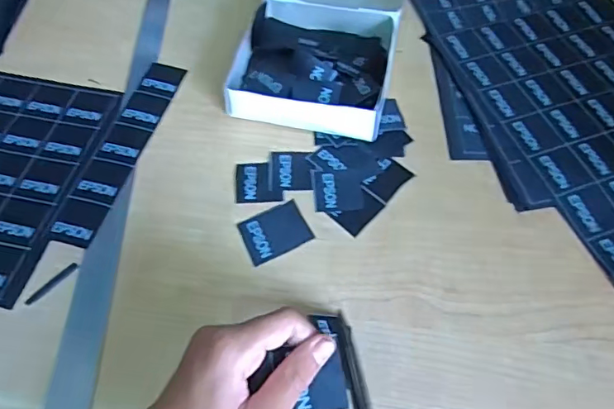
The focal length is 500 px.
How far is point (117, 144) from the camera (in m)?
0.443
